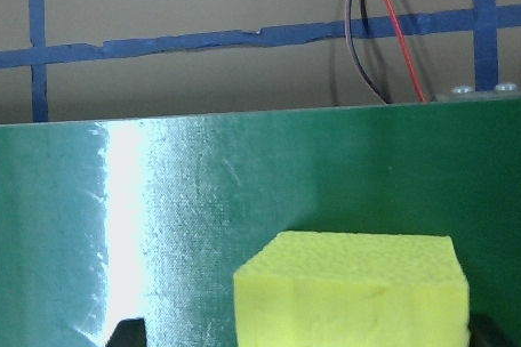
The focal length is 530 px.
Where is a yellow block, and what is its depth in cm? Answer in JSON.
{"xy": [351, 320], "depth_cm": 13.7}
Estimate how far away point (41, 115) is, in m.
0.300
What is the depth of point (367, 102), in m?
0.255
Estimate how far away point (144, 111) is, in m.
0.285
